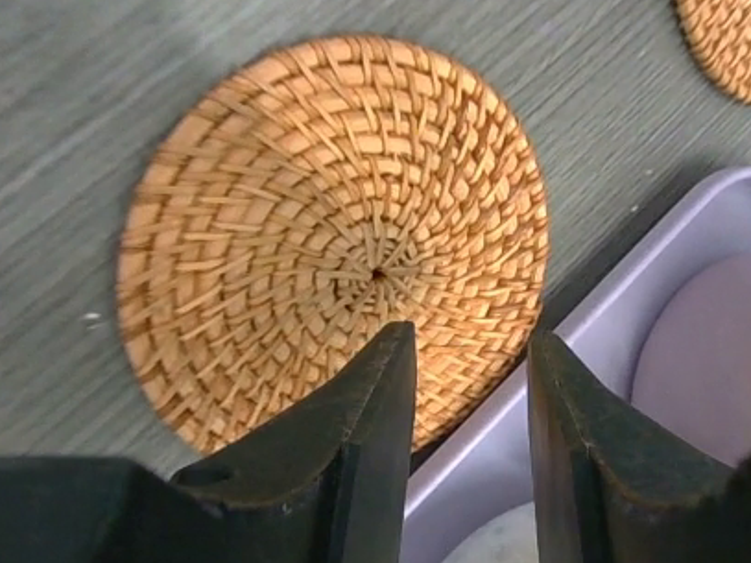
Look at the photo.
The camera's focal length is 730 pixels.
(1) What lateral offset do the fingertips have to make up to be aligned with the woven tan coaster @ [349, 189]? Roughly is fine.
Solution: Left: 1 inch.
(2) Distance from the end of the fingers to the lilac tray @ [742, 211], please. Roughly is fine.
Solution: 5 inches.
